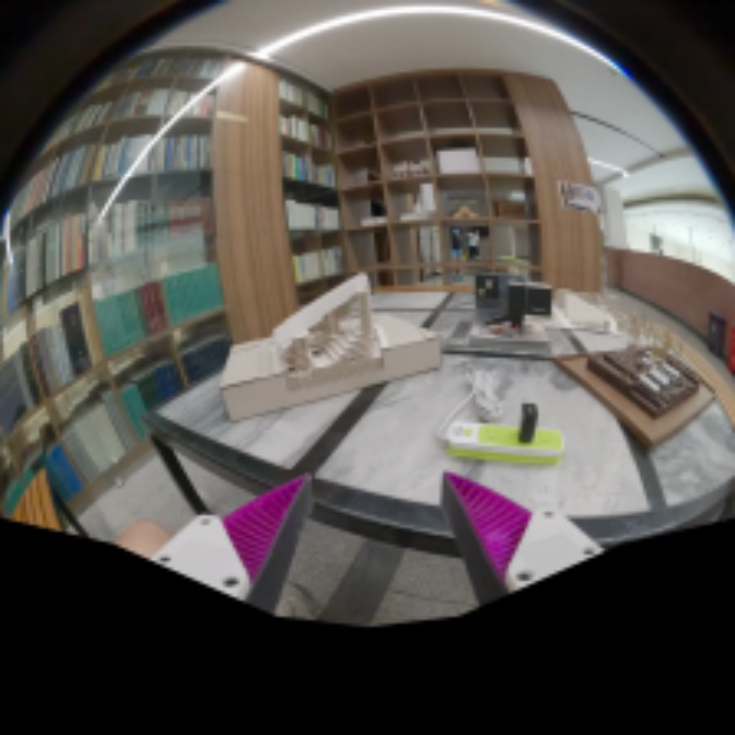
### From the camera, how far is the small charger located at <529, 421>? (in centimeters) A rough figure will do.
37 centimeters.

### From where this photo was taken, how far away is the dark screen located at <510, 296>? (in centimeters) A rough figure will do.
84 centimeters.

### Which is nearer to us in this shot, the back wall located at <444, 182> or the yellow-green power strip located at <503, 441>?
The yellow-green power strip.

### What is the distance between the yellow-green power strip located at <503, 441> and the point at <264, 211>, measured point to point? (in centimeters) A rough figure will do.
226 centimeters.

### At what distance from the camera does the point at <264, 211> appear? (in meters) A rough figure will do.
1.91 meters.

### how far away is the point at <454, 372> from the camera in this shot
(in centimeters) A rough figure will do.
72 centimeters.

